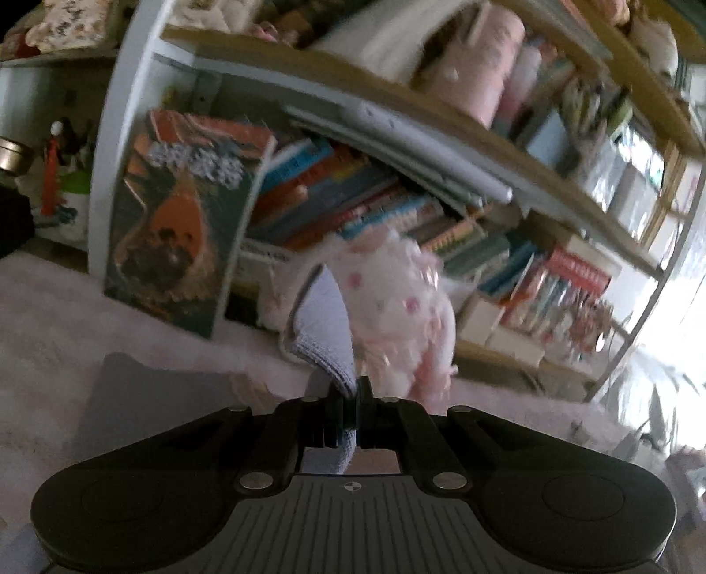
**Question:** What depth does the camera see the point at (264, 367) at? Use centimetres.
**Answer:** 34.4 centimetres.

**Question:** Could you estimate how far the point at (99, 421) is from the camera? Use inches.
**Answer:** 7.5 inches.

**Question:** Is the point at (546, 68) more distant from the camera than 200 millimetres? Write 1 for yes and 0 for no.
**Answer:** 1

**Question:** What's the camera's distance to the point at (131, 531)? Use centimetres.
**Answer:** 3.7 centimetres.

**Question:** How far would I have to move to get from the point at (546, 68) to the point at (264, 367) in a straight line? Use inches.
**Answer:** 22.0 inches.

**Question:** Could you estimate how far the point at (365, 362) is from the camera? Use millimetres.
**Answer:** 344 millimetres.

